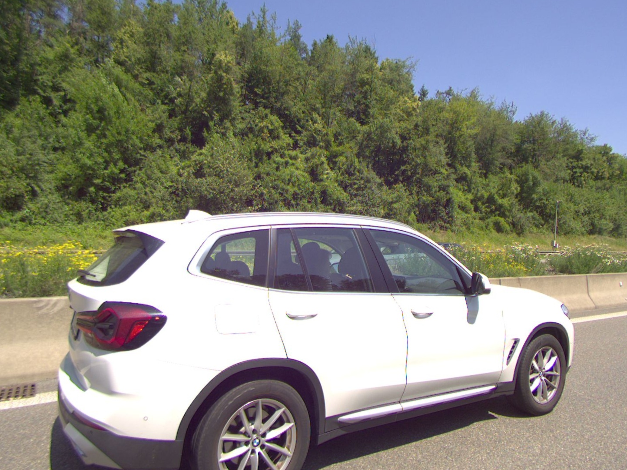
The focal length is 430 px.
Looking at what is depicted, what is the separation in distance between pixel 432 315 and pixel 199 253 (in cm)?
187

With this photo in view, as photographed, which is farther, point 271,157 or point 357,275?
point 271,157

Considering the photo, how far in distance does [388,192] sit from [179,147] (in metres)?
20.6

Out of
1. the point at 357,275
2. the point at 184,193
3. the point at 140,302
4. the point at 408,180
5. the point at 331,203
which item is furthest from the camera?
the point at 408,180

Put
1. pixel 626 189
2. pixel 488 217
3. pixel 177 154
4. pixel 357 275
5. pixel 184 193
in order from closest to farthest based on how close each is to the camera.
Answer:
1. pixel 357 275
2. pixel 184 193
3. pixel 177 154
4. pixel 488 217
5. pixel 626 189

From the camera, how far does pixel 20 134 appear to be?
26.8 m

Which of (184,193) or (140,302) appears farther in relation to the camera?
(184,193)

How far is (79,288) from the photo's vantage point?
2.03 metres

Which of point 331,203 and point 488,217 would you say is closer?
point 331,203

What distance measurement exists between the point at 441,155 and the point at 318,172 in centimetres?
1911

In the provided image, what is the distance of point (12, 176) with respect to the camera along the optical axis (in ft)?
89.5

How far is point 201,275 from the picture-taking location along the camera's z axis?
3326 mm

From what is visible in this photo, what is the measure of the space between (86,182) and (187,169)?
6848 mm

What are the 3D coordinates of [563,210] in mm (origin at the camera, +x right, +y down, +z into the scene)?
(33093, -3102, 58223)

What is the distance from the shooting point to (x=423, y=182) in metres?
49.0

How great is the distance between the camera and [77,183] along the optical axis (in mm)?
28745

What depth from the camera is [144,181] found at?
32.4 meters

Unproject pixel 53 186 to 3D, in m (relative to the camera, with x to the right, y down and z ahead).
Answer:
(-18.65, -3.36, 29.94)

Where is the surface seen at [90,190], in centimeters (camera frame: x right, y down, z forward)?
(-1563, -299, 2935)

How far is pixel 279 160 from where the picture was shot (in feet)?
136

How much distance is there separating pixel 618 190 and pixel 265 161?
73242 millimetres

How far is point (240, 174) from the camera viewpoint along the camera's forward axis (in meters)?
34.0

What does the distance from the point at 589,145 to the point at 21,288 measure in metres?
97.4
